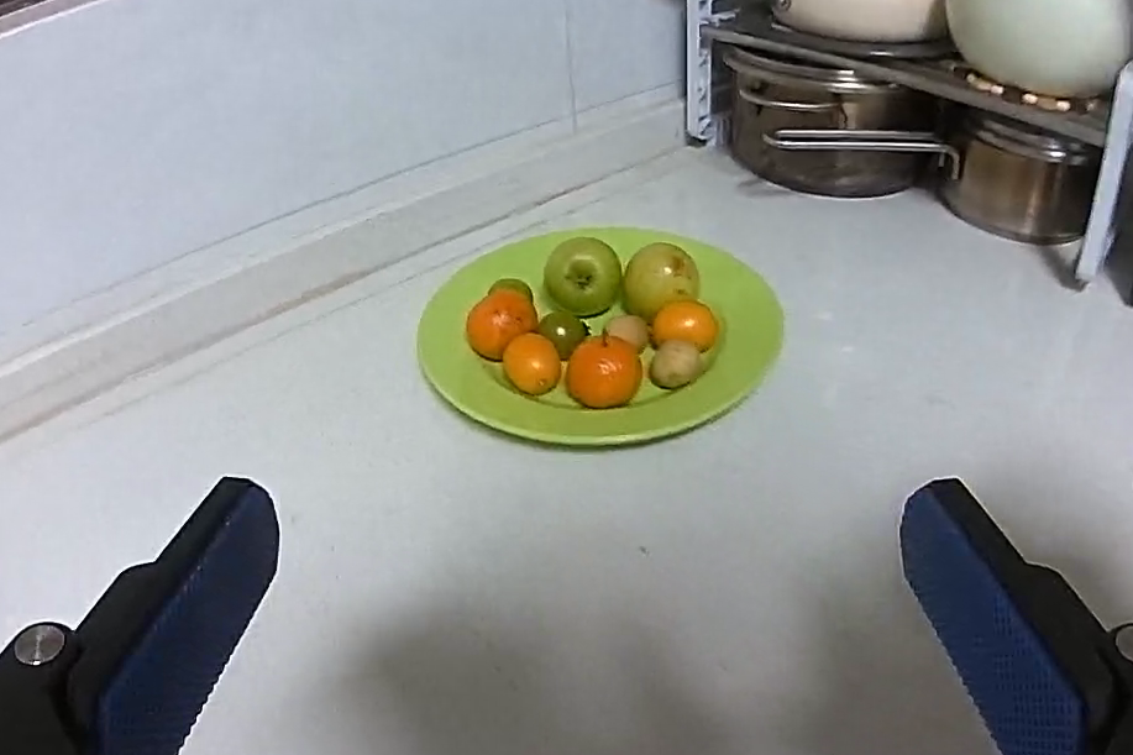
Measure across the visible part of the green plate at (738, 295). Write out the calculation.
Actual size ~ 21.6 cm
Edge pixels: (418, 337), (782, 337)
Size in the image = 782 - 418 = 364 px
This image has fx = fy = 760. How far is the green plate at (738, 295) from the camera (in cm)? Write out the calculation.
Depth = focal length * actual size / size in the image = 760 * 21.6 / 364 = 45.1 cm
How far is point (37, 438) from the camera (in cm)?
39.4
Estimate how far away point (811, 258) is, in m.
0.543
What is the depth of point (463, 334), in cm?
45.8
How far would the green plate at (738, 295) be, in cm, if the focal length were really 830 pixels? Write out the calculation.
Depth = focal length * actual size / size in the image = 830 * 21.6 / 364 = 49.3 cm
